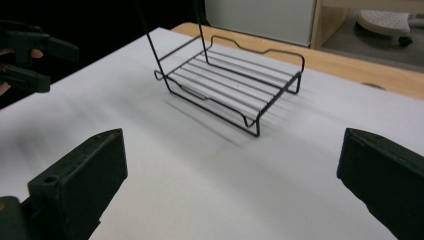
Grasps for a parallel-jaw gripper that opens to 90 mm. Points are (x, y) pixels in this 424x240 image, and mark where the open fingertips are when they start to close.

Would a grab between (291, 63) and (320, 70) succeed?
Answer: No

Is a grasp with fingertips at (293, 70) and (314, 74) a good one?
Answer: No

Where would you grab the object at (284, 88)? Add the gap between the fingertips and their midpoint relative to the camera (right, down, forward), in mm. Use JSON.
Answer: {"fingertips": [[278, 85], [296, 115]], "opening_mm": 72, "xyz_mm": [112, -30, 324]}

